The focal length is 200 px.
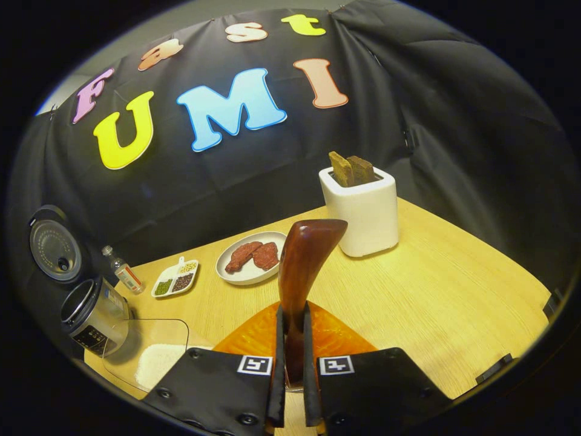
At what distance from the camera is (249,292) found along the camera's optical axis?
0.37m

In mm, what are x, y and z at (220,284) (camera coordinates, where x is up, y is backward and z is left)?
(-179, -421, 168)

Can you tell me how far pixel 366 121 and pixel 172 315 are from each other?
101.8 centimetres

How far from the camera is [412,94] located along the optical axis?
531 mm

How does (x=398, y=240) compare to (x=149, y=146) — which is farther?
(x=149, y=146)

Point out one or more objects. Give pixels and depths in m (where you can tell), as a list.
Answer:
- clear container (154,360)
- white chopstick holder (362,209): 0.301 m
- rice cooker (90,312)
- little bottle (122,275)
- wooden table (450,291): 0.211 m
- dark wooden spoon (302,260): 0.099 m

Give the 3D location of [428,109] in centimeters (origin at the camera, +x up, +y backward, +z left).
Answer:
(49.5, -50.8, -54.5)

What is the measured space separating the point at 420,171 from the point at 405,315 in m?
0.74

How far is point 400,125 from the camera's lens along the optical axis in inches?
26.87

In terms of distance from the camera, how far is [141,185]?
0.59m

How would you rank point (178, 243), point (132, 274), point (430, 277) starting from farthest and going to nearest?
point (178, 243), point (132, 274), point (430, 277)

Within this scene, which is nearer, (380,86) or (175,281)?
(175,281)

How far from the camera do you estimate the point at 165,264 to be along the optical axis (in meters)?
0.59

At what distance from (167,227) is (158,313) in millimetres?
435

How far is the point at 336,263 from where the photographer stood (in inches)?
15.06

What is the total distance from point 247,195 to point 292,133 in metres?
0.32

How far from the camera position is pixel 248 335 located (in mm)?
90

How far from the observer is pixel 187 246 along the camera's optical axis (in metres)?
0.73
